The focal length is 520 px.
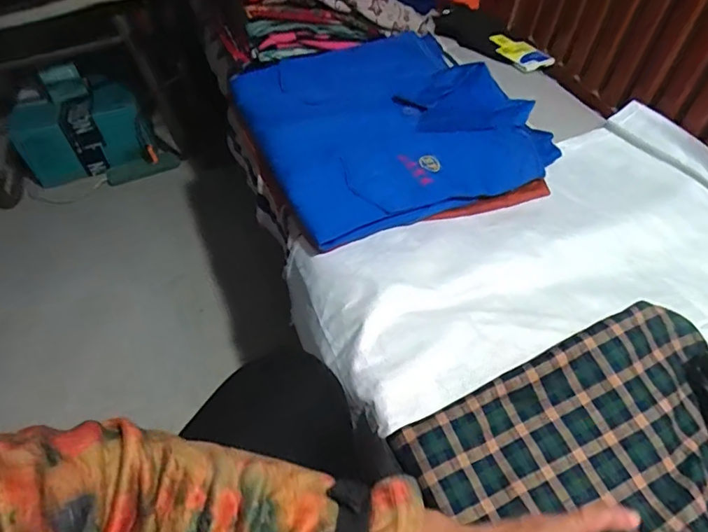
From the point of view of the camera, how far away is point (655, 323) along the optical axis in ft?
1.529

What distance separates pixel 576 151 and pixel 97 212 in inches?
42.12

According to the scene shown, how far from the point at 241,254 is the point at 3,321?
0.570 meters

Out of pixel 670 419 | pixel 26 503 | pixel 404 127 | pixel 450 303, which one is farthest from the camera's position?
pixel 404 127

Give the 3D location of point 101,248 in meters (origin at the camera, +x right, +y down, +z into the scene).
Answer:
(-0.600, -0.041, 1.237)

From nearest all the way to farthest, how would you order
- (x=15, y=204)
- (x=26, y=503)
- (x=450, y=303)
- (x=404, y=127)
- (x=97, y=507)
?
1. (x=26, y=503)
2. (x=97, y=507)
3. (x=450, y=303)
4. (x=404, y=127)
5. (x=15, y=204)

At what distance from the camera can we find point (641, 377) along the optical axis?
1.423ft

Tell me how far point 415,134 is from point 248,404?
409 millimetres

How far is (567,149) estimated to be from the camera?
0.673 metres

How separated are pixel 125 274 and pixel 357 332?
92.1cm

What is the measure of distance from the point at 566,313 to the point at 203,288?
957mm

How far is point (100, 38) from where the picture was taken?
1.038m

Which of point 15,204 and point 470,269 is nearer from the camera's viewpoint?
point 470,269

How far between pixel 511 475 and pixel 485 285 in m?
0.203

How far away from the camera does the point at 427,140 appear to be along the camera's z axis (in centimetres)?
67.2

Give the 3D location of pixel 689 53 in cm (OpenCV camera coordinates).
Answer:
(40.4, -25.6, 62.6)

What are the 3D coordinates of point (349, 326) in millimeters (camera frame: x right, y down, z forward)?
(-5, 61, 521)

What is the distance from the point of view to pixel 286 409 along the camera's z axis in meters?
0.472

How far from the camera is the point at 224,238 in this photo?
126.3 centimetres

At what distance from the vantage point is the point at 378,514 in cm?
32.3

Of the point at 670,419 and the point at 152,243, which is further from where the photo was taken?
the point at 152,243

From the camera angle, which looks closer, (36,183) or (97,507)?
(97,507)

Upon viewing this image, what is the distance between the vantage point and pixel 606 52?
736 mm
